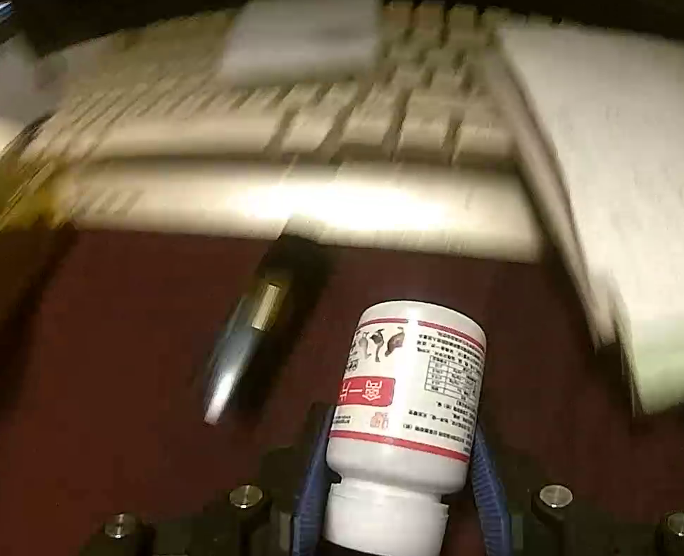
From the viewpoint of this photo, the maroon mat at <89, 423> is 0.13 m away.
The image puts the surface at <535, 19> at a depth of 0.20 m.
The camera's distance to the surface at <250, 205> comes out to 0.18 m.
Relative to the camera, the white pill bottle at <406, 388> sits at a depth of 0.09 m.
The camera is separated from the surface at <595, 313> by 0.11 m.
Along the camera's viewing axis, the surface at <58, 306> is 0.17 m out.
